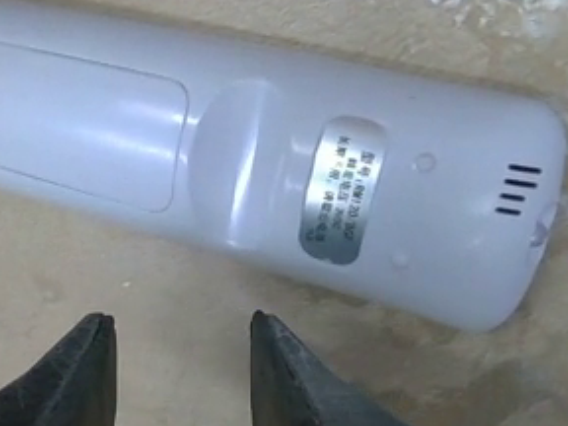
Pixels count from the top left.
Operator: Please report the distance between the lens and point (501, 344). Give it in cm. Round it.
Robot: 16 cm
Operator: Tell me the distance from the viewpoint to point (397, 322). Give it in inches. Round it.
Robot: 7 in
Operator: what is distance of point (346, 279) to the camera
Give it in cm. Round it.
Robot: 15 cm
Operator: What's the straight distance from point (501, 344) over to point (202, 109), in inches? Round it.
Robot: 3 in
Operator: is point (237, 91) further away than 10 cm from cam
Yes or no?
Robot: Yes
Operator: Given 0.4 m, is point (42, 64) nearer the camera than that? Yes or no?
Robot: Yes
